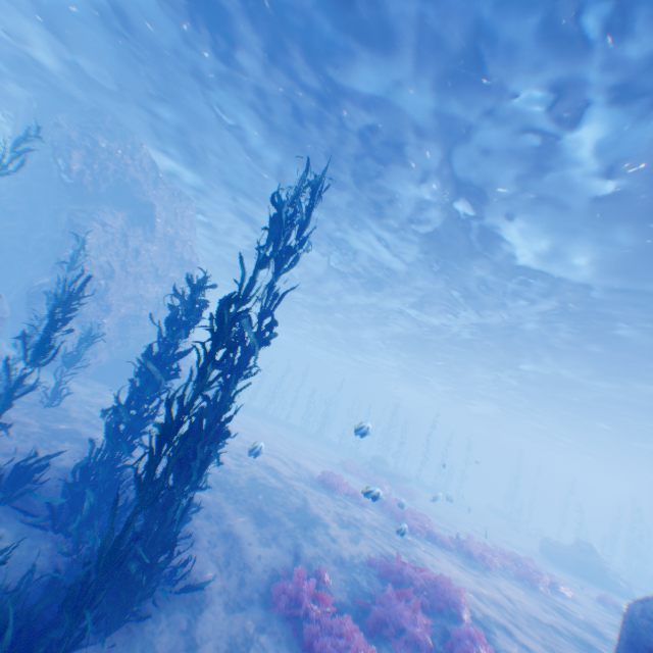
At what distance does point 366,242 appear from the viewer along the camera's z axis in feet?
60.6

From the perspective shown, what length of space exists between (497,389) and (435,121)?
32.4 metres

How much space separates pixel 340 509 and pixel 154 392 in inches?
358

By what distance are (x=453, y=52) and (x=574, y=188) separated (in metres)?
5.84

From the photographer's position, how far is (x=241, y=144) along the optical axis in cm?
1495

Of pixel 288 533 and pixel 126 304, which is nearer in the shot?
pixel 288 533

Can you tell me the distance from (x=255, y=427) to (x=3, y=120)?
79.2ft

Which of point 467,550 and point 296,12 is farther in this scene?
point 467,550

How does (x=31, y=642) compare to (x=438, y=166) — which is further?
(x=438, y=166)

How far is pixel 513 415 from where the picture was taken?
44.5m

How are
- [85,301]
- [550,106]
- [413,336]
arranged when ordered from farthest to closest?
[413,336]
[85,301]
[550,106]

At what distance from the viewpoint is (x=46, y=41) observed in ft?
45.1

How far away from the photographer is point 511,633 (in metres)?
8.10

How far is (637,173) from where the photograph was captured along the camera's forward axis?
942 centimetres

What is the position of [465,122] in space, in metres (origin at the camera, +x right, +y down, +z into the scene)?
(4.27, -6.23, 10.00)

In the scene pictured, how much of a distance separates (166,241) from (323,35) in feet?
50.7

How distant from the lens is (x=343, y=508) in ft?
43.4

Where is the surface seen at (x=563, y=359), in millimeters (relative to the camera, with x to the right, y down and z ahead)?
(16348, 2285, 22500)

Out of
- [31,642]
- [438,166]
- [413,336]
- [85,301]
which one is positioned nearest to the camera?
[31,642]

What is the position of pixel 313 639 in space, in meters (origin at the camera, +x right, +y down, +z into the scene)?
(-0.25, 6.08, 6.34)

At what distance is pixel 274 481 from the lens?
13133mm

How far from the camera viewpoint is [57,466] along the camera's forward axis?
24.9ft

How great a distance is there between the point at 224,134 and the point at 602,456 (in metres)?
60.5
